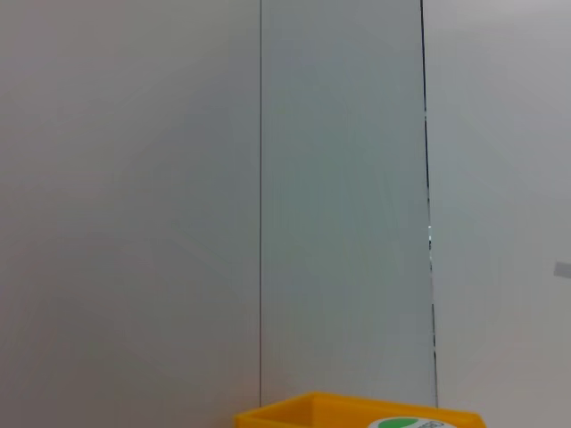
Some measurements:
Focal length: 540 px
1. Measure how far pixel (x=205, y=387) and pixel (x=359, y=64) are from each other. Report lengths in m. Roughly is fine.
0.48 m
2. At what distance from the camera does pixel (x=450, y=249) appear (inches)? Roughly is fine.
34 in
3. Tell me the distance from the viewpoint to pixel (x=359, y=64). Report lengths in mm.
754 mm
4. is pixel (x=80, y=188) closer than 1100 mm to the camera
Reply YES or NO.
YES
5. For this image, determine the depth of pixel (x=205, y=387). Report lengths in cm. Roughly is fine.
52 cm
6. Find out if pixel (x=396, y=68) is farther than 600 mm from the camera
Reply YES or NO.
YES
